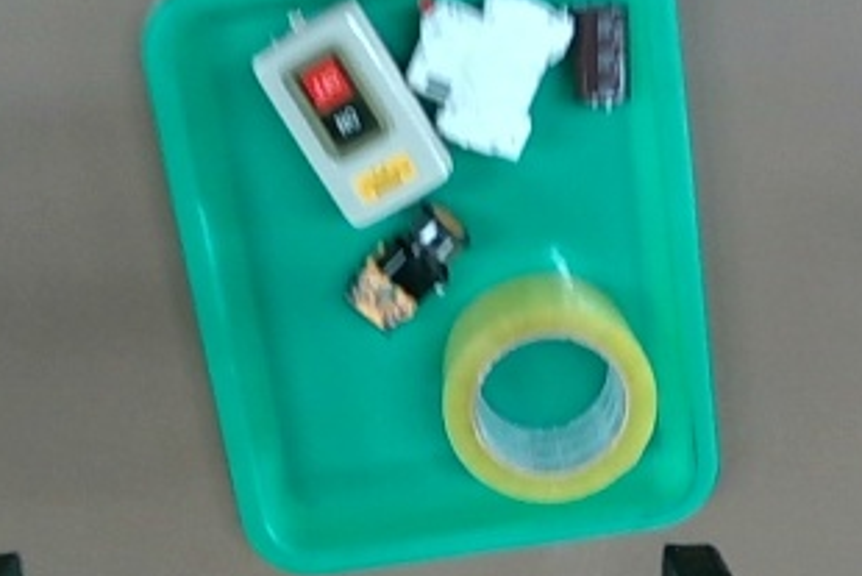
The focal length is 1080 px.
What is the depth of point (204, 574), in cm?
63.1
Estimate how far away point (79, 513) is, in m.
0.620
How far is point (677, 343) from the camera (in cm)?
58.5
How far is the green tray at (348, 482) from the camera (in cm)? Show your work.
Physical size ~ 26.4 cm
Edge pixels: (193, 289), (693, 212)
Size in pixels = sqrt((693 - 193)**2 + (289 - 212)**2) = 506 px
Distance = focal length * physical size / size in pixels = 1080 * 26.4 / 506 = 56.3 cm
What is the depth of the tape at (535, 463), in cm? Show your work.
Physical size ~ 12.0 cm
Edge pixels: (550, 276), (550, 502)
Size in pixels = 502 - 276 = 226 px
Distance = focal length * physical size / size in pixels = 1080 * 12.0 / 226 = 57.3 cm
